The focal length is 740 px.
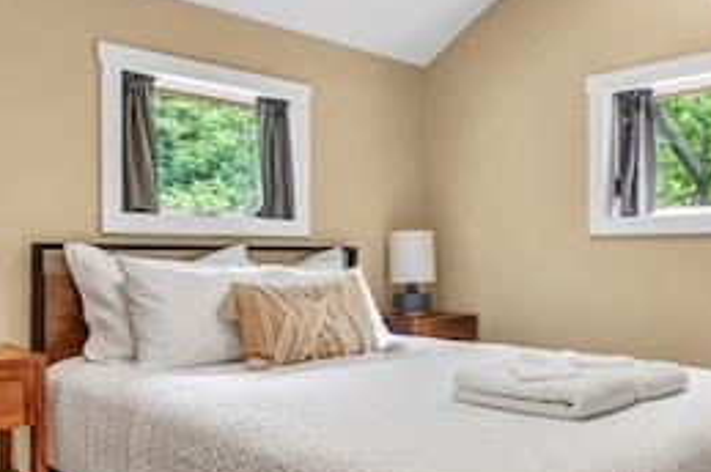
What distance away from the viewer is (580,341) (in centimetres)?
376

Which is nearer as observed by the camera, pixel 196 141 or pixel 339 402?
pixel 339 402

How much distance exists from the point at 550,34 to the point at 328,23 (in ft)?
3.93

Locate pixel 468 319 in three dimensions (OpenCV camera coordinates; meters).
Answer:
(0.65, 0.48, 4.15)

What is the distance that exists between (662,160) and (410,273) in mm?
1466

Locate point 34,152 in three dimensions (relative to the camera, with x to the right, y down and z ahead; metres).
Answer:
(-1.30, -0.34, 3.13)

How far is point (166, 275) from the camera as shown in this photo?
2.90m

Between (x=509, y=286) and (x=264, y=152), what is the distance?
1.54 meters

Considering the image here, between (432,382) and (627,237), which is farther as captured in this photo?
(627,237)

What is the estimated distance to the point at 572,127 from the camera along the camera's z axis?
12.6ft

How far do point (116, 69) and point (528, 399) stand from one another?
2396mm

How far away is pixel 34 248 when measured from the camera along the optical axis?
3.08 metres

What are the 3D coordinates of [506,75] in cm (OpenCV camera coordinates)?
(87, -90, 421)

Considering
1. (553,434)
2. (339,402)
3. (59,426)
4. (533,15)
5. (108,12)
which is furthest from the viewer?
(533,15)

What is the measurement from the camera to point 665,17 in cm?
349

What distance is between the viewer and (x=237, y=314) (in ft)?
9.38

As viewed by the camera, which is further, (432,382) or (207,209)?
(207,209)

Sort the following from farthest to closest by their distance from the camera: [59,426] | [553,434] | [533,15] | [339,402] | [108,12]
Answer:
1. [533,15]
2. [108,12]
3. [59,426]
4. [339,402]
5. [553,434]

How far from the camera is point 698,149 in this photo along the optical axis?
137 inches

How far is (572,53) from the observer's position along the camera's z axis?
12.7 feet

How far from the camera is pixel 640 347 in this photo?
352 cm

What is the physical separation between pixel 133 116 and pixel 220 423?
6.23 ft

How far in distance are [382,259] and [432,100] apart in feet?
3.49
